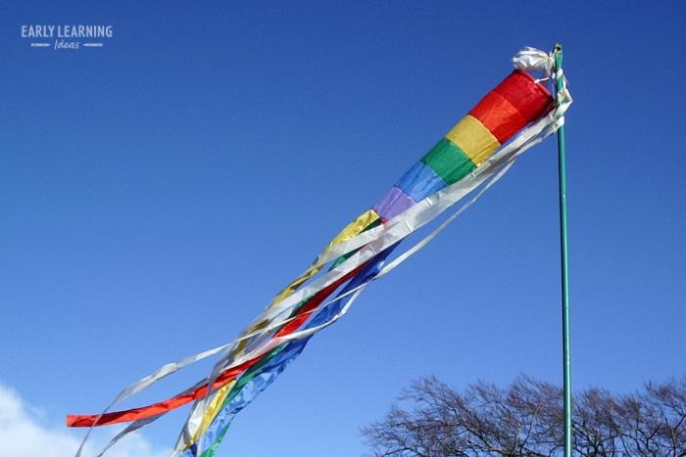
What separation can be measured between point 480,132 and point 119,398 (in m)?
2.72

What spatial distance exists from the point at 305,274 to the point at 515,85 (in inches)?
73.2

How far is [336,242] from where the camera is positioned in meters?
5.38

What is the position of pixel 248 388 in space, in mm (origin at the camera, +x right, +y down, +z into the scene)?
(-549, 928, 5188)

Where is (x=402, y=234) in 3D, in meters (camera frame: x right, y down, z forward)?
(0.36, 0.04, 5.36)

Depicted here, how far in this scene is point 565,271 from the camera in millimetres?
5316

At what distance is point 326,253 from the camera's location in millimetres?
5320

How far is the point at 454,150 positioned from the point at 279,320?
156cm

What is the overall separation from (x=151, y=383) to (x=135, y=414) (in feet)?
0.82

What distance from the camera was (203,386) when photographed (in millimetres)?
5062

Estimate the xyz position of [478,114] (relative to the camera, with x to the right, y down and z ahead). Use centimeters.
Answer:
(87, -73, 572)

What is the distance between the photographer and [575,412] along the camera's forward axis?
47.8 ft

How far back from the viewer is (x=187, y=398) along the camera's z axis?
503 centimetres

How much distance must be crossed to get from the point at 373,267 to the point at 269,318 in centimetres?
73

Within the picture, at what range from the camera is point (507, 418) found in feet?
48.5

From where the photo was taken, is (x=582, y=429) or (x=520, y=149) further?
(x=582, y=429)

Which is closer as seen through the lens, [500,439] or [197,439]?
[197,439]

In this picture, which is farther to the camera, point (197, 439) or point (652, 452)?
point (652, 452)

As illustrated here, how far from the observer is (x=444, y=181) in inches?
221

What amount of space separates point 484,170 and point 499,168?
10 centimetres

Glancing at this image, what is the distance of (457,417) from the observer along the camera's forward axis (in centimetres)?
1509
